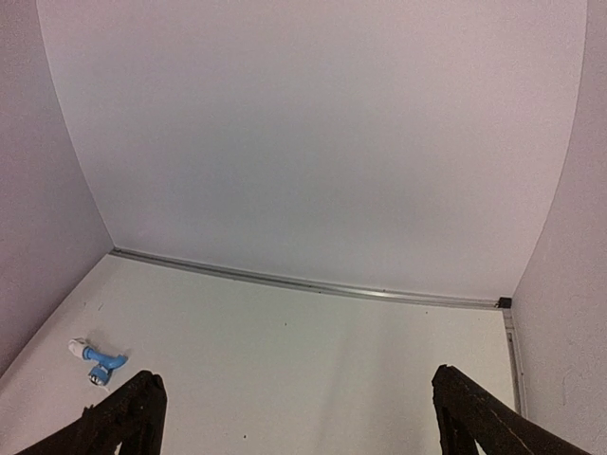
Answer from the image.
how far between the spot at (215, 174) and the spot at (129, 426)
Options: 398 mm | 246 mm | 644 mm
644 mm
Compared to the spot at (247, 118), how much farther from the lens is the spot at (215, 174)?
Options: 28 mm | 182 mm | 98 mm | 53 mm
98 mm
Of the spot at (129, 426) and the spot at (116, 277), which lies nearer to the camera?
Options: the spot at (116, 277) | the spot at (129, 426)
the spot at (129, 426)
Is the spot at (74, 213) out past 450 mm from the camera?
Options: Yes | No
Yes
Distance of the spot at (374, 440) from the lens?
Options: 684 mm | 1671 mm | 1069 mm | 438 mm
438 mm
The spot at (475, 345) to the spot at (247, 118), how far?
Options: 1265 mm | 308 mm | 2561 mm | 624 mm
624 mm
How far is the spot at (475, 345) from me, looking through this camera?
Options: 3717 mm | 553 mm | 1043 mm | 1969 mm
553 mm
